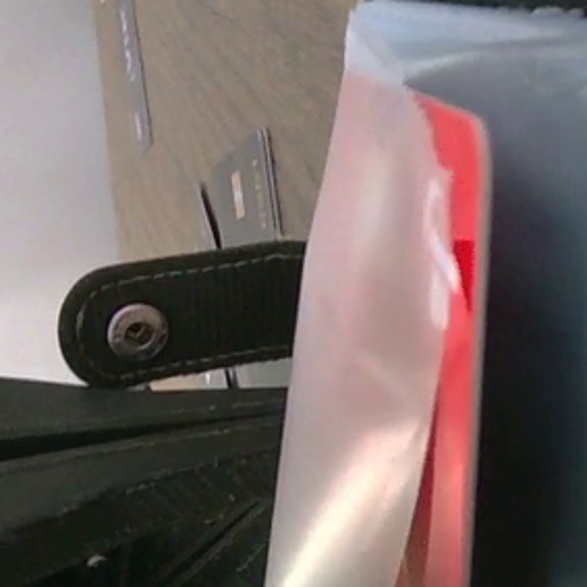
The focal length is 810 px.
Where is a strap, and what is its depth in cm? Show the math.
Position in the image: (146, 320)
Edge pixels: (176, 256), (194, 372)
Size in the image = √((194 − 176)² + (372 − 256)²) = 117 px
Actual size ≈ 1.9 cm
Depth = focal length × actual size / size in the image = 810 × 1.9 / 117 = 13.2 cm
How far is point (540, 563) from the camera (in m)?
0.085
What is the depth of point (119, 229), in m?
0.493
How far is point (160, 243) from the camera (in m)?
0.347
